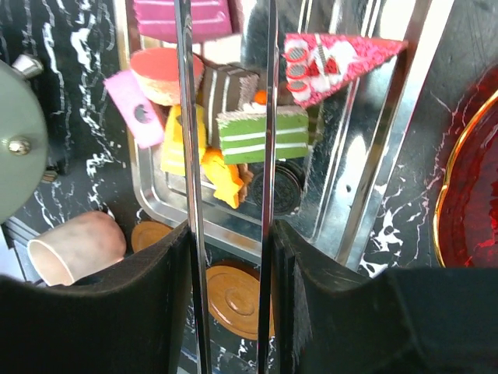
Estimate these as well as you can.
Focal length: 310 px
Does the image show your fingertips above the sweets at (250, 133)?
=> No.
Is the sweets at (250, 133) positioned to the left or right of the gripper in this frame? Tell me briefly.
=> Relative to my fingers, the sweets at (250, 133) is on my right.
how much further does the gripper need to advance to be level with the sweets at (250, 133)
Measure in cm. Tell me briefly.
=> The remaining forward travel before the fingers are even with the sweets at (250, 133) is 8.7cm.
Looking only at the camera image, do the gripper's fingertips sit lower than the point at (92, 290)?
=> No.
